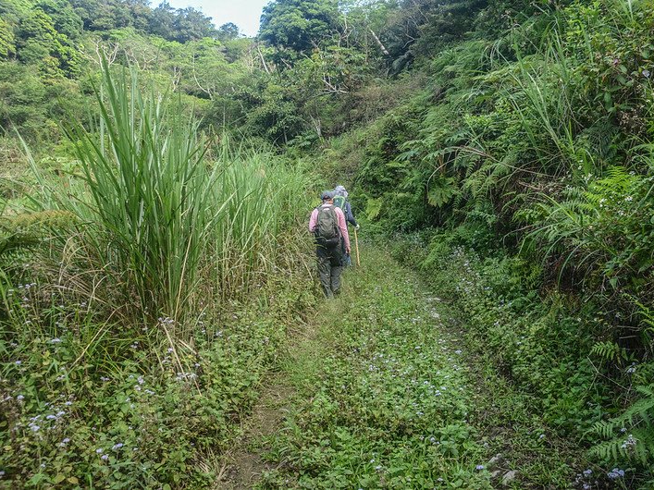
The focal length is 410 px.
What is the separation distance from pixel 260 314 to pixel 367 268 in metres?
3.15

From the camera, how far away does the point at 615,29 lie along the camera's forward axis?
455 centimetres

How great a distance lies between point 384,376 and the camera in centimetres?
345

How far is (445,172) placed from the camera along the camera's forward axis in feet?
25.9

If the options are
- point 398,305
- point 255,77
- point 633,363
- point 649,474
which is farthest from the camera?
point 255,77

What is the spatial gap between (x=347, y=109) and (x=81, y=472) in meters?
16.6

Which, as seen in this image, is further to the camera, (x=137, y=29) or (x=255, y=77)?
(x=137, y=29)

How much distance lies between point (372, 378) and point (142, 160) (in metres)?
2.47

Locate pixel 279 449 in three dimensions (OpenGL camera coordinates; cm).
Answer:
(-33, -143, -286)

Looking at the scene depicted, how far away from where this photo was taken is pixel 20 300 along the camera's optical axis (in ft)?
9.79

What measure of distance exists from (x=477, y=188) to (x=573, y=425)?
3937 millimetres

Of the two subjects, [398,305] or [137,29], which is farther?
[137,29]

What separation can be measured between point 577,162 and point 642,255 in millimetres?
1705

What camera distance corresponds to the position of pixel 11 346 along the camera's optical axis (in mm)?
2734

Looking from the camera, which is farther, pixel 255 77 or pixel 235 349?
pixel 255 77

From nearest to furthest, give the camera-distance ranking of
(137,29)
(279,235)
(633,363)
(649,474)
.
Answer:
(649,474), (633,363), (279,235), (137,29)

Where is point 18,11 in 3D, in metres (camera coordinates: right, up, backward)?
(-20.66, 15.68, -27.89)

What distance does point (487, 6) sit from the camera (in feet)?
36.1

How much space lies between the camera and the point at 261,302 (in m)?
4.91

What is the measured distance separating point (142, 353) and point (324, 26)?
24.0 metres

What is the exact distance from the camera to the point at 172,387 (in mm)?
2827

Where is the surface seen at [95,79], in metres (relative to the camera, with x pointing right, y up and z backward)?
(-2.16, 1.55, -3.87)

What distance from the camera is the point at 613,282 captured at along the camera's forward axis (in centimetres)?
263
